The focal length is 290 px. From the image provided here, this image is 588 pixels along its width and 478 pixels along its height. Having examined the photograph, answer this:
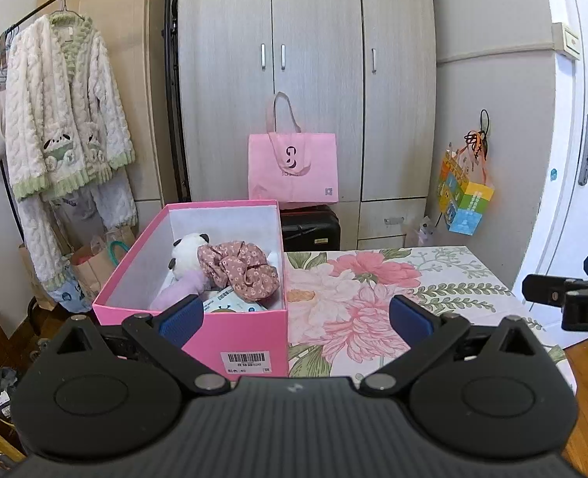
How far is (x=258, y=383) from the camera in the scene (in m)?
0.061

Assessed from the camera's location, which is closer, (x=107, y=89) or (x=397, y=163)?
(x=107, y=89)

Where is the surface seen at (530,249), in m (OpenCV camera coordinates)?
(0.677, 0.035, 0.630)

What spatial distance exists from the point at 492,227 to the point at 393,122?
22.17 inches

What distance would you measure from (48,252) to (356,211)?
1193mm

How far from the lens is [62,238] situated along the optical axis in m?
1.144

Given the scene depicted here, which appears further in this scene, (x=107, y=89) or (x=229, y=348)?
(x=107, y=89)

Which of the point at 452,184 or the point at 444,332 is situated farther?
the point at 452,184

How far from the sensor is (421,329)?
0.099 metres

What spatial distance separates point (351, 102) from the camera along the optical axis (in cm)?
99.8

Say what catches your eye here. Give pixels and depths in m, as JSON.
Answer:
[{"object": "barcode label", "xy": [245, 359], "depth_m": 0.272}, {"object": "printed white packet", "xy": [235, 303], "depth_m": 0.357}, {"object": "pink box", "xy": [247, 336], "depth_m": 0.255}]

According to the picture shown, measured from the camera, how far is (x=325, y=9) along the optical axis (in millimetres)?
816

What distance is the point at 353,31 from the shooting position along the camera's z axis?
86.6 centimetres

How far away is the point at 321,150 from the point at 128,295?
0.816 m

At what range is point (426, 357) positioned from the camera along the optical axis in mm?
68

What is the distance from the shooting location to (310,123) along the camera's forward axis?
1.018 meters

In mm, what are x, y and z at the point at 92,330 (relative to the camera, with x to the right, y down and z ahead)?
(-65, 30, 74)

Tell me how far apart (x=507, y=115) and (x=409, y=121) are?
0.459 metres
